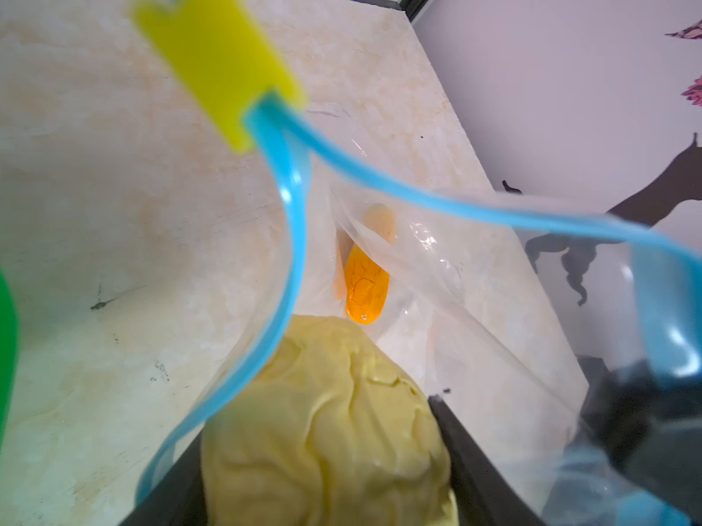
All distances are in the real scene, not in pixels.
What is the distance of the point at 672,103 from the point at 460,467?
1.908 feet

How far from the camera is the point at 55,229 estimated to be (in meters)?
0.180

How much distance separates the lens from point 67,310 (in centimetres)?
17.5

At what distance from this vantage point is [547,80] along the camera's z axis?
1.618 feet

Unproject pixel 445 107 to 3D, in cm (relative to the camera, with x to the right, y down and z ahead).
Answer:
(16.3, -25.6, 52.1)

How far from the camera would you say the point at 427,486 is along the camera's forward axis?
7.0 centimetres

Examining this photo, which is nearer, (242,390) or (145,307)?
(242,390)

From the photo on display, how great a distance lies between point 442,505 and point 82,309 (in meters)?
0.225

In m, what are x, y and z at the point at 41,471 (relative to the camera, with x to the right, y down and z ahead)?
(-0.173, 0.109, 0.154)

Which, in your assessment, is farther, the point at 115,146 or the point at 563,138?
the point at 563,138

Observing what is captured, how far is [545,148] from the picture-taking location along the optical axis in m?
0.529

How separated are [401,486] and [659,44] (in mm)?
604

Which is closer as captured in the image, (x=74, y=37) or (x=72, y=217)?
(x=72, y=217)

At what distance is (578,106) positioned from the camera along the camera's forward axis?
48.0 cm

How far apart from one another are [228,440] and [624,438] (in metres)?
0.080

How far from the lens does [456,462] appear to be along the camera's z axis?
7.6cm

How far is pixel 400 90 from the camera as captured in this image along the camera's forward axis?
45.8 centimetres

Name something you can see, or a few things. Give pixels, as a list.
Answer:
- light blue zipper (294,228)
